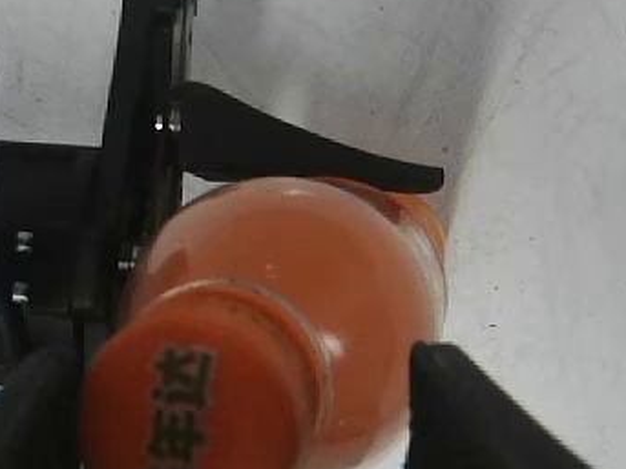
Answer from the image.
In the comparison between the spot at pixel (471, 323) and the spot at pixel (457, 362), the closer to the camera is the spot at pixel (457, 362).
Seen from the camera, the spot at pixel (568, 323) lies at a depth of 33.1 centimetres.
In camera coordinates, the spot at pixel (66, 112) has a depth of 35.8 centimetres.
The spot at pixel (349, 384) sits 13.5 centimetres from the camera.
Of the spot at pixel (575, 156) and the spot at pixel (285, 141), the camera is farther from the spot at pixel (575, 156).
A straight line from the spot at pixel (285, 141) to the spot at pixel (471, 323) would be 13.8 centimetres long.
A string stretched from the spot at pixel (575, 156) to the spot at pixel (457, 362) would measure 23.0 centimetres.
